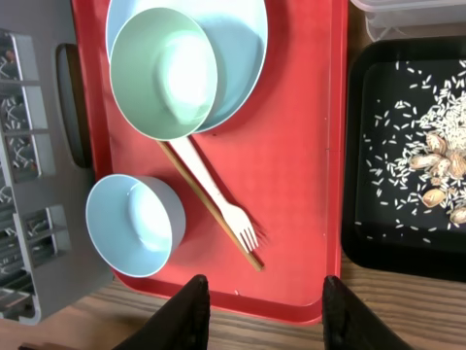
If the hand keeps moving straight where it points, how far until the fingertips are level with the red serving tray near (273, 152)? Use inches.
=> 9.1 inches.
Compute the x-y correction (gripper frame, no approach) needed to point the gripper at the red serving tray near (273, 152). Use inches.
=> 0.3 inches right, 1.7 inches down.
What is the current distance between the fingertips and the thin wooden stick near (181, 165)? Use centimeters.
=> 28.2 centimeters.
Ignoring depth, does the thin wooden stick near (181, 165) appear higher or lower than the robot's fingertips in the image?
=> Higher.
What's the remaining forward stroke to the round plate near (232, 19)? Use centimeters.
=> 26.6 centimeters.
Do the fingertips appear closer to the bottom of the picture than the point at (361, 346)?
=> No.
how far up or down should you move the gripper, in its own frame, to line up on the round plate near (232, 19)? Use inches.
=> 3.2 inches up.
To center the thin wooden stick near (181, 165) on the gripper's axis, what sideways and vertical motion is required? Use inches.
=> 3.8 inches left, 2.7 inches down.
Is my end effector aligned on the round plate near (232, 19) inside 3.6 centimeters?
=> No.
